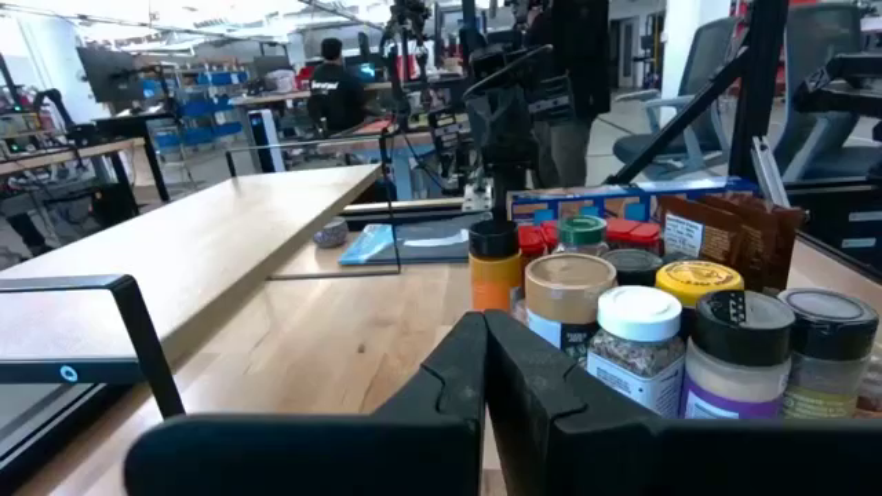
1. Ignoring left-right and up-down, how far ahead of the fingers along the tool axis is the black lid at [837, 321]? Report lengths in mm.
104 mm
2. Is the black lid at [837, 321] further left than the gripper is?
no
3. am i left of the green-lidded jar at [580, 229]
yes
4. How far is it, along the gripper's heading, from the fingertips to the green-lidded jar at [580, 229]? Report lengths in mm.
264 mm
